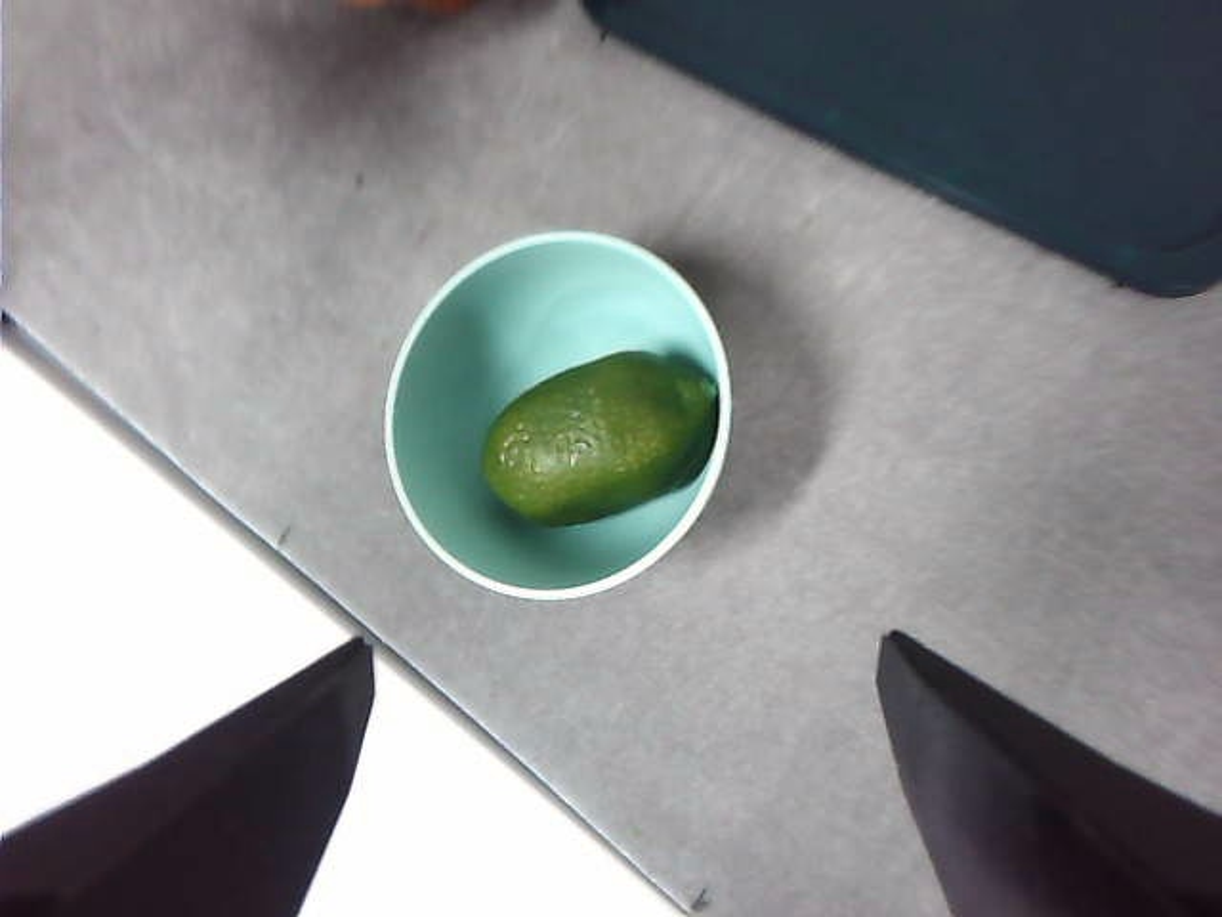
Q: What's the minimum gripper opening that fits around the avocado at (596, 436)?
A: 4.9 centimetres
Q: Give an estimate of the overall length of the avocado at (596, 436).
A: 8.3 centimetres
